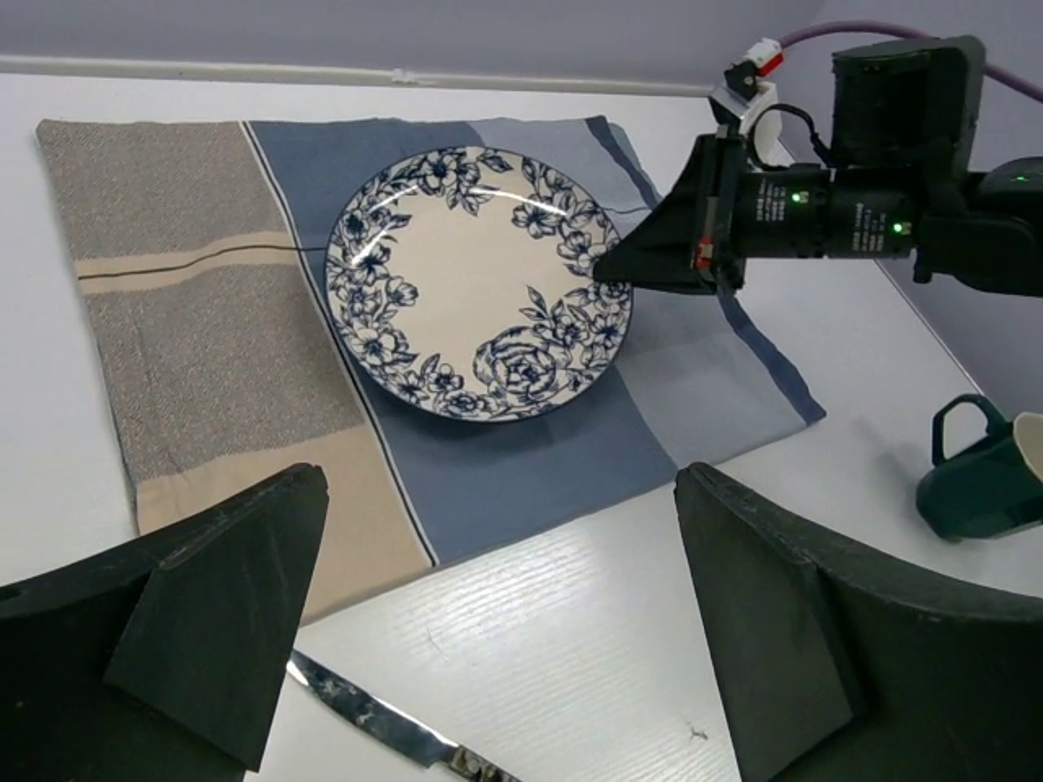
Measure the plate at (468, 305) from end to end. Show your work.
Real size ≈ 20.7 cm
Edges: (326, 284), (620, 284)
Size in the image = 620 - 326 = 294 px
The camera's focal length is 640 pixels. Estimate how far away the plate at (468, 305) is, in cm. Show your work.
Depth = focal length · real size / size in the image = 640 · 20.7 / 294 = 45.1 cm
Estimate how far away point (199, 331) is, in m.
0.421
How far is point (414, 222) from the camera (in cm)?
46.6
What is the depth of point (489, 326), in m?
0.457
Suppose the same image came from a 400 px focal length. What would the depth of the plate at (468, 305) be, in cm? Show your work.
Depth = focal length · real size / size in the image = 400 · 20.7 / 294 = 28.2 cm
